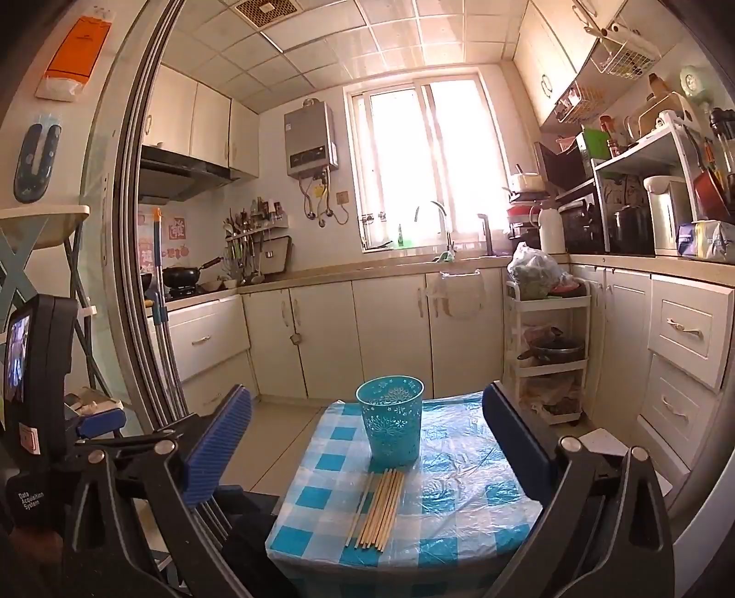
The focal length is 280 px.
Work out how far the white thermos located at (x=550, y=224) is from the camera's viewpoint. ~1141 millimetres
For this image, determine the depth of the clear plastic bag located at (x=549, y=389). ~1045 millimetres
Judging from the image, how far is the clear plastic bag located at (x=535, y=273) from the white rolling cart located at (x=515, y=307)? ~157 millimetres
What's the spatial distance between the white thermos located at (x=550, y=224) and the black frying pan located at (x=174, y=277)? ~2053 millimetres
